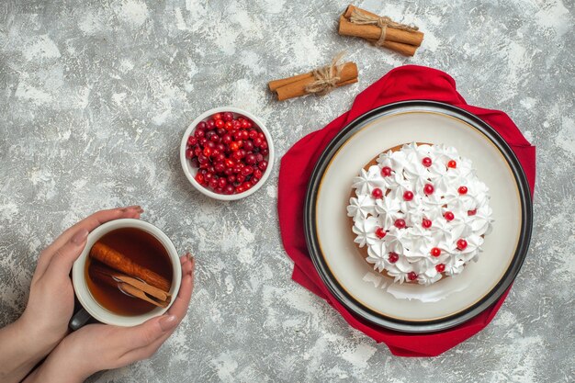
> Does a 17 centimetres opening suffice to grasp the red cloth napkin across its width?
No.
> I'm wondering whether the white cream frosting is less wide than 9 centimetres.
No.
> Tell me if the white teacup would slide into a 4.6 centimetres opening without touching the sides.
No.
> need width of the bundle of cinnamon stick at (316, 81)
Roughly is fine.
~2 centimetres.
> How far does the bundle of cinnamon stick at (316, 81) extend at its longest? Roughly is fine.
~9 centimetres.
